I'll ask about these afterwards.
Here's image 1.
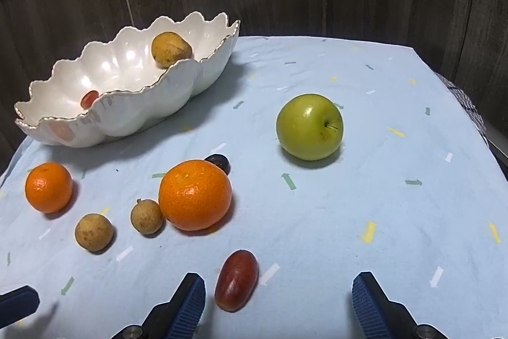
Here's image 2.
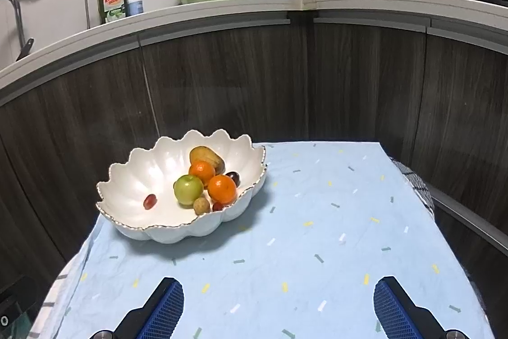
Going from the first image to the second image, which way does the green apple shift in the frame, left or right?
Left
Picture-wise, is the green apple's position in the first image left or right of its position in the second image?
Right
